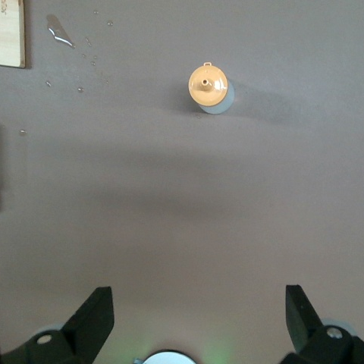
> Forward distance along the tool axis, fingertips to the sauce located at (210,89)?
[1] 116 mm [2] 244 mm
2
> For a straight-on approach to the sauce located at (210,89), what lateral and vertical repositioning does the gripper need first?
[1] right 0 mm and up 157 mm [2] right 0 mm and down 157 mm
1
